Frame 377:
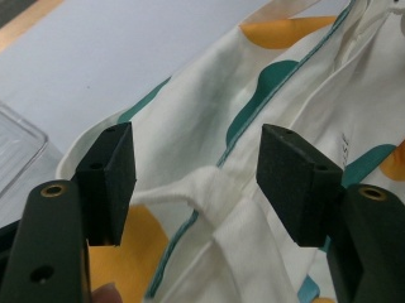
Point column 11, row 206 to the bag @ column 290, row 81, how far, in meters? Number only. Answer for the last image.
0.250
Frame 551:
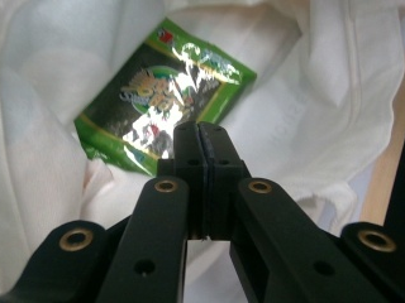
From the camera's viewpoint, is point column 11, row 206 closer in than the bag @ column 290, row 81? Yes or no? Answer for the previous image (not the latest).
no
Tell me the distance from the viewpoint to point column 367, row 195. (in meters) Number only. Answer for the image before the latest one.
0.075
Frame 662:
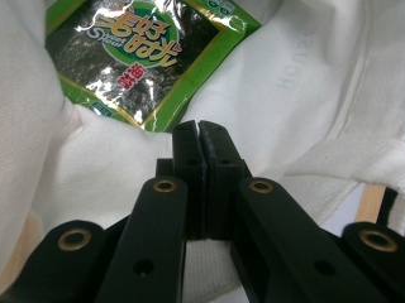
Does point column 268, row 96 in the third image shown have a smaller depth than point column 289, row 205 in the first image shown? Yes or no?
no
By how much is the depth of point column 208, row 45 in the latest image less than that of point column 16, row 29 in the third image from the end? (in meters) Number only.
0.170
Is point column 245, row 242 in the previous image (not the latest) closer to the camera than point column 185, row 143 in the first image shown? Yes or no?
yes
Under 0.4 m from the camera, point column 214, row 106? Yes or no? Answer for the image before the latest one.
yes
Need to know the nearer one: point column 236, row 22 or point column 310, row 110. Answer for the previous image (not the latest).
point column 310, row 110
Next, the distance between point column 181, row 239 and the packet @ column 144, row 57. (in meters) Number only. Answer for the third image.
0.143
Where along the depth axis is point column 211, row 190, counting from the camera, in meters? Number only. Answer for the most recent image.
0.085
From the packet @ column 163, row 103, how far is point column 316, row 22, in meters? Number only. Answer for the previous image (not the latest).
0.131
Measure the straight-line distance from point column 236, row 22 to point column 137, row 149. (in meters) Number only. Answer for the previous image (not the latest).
0.170
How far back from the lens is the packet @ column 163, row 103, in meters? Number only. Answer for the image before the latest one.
0.225
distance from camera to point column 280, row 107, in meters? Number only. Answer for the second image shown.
0.231
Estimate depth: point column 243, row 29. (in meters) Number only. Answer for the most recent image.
0.189
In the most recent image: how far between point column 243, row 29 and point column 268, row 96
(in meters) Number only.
0.057
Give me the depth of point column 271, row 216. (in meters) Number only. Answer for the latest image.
0.066
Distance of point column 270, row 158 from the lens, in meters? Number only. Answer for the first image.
0.101
